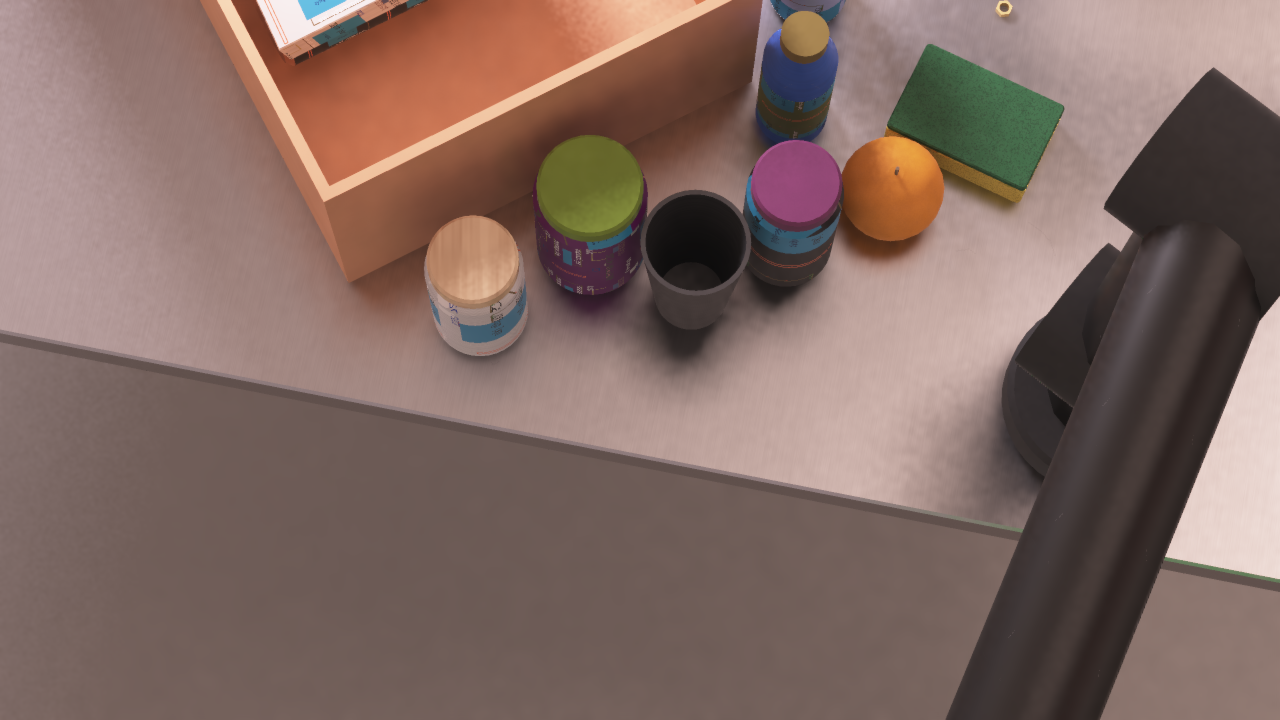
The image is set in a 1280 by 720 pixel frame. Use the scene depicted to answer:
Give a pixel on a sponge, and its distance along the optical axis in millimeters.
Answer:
(975, 122), 1896 millimeters

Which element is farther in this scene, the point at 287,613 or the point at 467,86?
the point at 287,613

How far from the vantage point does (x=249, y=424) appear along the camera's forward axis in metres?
2.71

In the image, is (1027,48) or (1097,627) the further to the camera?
(1027,48)

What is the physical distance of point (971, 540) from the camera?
2.69 meters

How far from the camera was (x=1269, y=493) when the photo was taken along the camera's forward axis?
6.121 ft

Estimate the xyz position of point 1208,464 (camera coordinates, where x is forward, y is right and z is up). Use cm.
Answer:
(187.0, 36.6, -6.7)

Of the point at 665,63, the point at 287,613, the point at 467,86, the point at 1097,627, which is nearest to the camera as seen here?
the point at 1097,627

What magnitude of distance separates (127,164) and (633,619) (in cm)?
89.8

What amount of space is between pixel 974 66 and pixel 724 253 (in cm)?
21.3

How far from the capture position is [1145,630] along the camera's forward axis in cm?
266.7

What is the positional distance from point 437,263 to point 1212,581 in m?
1.15

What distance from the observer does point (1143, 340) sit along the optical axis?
1474mm

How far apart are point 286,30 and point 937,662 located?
1075mm

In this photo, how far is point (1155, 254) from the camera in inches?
58.73

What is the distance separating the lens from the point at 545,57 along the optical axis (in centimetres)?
193.5

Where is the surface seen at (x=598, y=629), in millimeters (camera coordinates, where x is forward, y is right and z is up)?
(2663, -38, -247)

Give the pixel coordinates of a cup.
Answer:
[694,255]

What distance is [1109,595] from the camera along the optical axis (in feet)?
4.75
